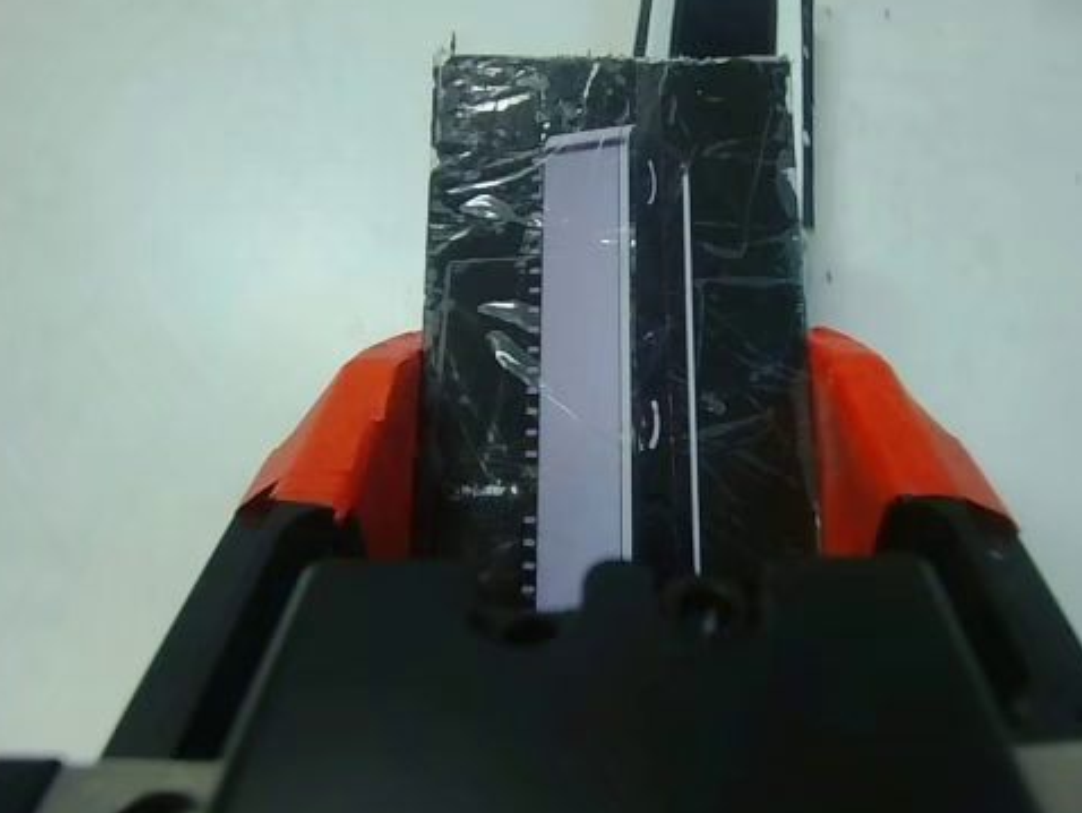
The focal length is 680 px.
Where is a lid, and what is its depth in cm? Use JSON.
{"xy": [612, 331], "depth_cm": 11.2}
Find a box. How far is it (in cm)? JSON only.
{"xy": [727, 3], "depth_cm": 18.8}
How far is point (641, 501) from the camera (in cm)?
10.4
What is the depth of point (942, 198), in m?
0.190
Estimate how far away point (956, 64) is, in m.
0.211
